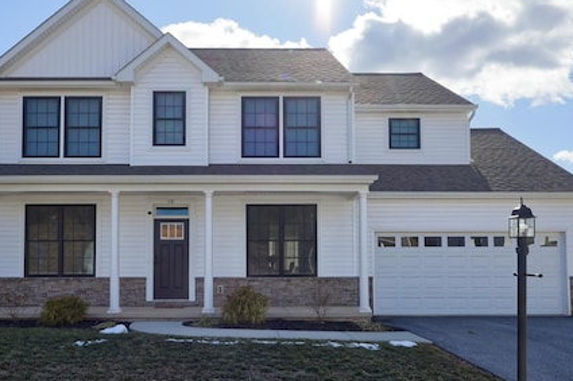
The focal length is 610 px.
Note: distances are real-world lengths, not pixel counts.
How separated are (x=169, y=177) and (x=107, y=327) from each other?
3687mm

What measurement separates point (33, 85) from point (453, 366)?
39.3 ft

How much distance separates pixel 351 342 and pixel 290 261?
470 centimetres

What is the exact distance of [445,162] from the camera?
61.8 ft

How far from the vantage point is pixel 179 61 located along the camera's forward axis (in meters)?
15.6

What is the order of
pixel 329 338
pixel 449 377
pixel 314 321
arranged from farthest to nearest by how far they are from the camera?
pixel 314 321 > pixel 329 338 > pixel 449 377

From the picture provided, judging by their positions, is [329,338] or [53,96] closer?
[329,338]

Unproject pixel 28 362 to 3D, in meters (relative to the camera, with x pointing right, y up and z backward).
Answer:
(-3.96, -2.66, -9.20)

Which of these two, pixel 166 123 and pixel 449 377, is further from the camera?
pixel 166 123

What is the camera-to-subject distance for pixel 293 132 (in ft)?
53.7

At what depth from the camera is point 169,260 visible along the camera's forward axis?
1565 cm

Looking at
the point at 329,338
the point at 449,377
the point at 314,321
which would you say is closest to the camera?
the point at 449,377

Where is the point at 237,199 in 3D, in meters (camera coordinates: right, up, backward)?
(-1.26, -0.24, -15.81)

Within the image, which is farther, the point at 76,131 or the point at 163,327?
the point at 76,131

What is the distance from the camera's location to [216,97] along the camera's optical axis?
16086 mm

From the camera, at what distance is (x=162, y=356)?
383 inches

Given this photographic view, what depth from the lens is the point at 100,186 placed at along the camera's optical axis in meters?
14.1

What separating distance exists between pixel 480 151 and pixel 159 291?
11031 millimetres

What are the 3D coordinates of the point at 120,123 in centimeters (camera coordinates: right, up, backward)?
(-435, 177, -1574)

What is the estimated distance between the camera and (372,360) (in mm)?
9942

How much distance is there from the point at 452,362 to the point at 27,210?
427 inches

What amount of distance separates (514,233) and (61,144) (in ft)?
38.9

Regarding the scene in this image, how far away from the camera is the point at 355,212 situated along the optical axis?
16206mm
